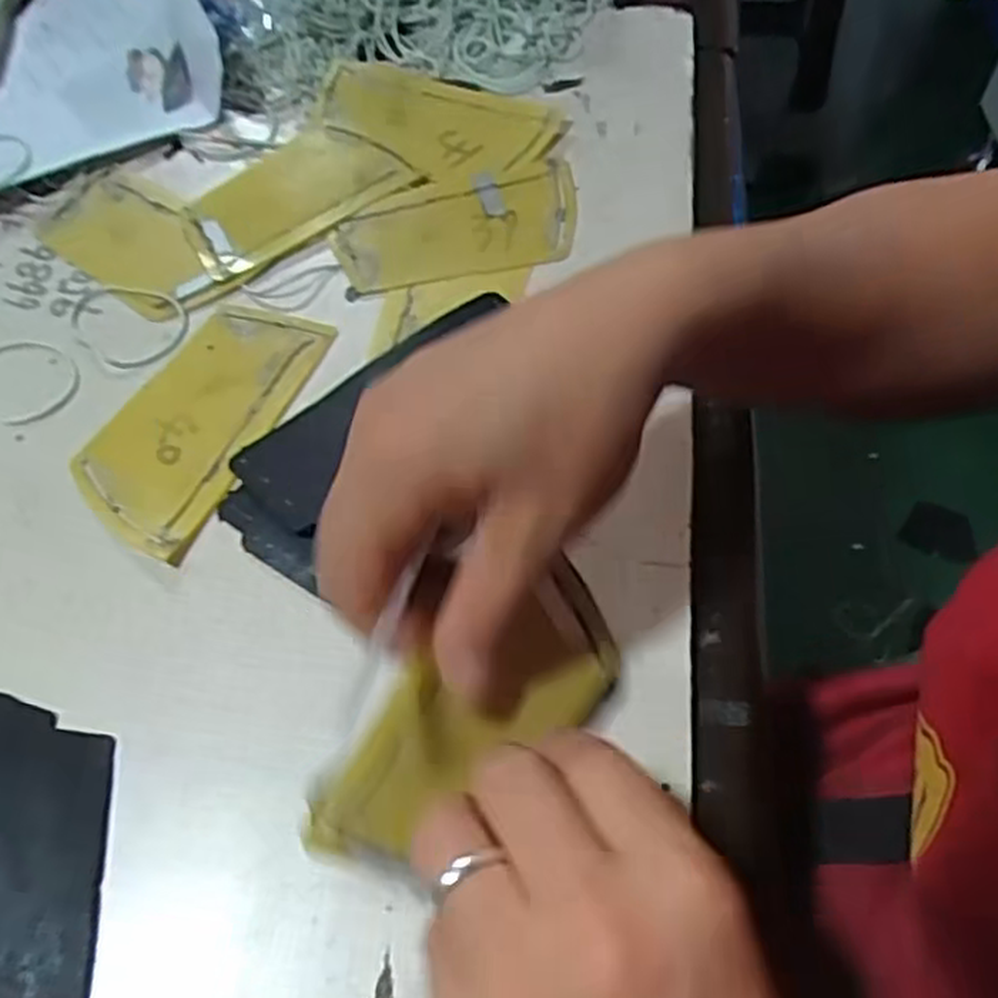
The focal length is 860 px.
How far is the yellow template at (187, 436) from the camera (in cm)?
35.3
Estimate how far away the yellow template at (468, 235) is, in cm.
40.3
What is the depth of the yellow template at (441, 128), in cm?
44.5
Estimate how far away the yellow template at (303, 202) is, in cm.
42.3
